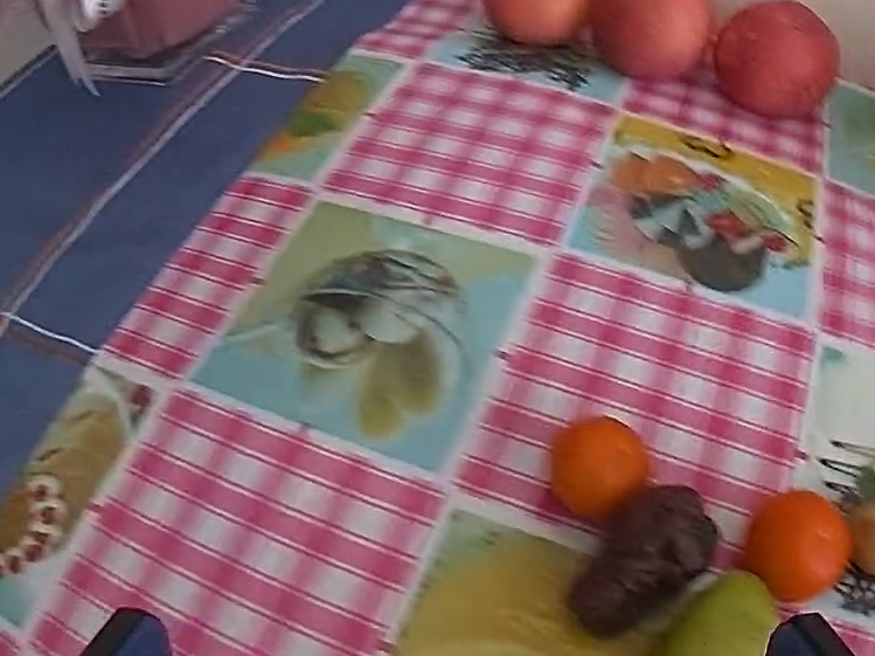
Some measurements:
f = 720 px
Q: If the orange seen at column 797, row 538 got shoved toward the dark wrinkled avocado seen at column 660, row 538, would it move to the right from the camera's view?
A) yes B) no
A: B)
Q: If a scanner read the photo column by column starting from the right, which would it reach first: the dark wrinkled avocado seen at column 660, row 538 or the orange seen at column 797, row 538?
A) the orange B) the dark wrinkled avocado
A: A)
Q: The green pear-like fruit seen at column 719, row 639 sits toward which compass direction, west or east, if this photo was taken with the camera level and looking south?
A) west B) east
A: A)
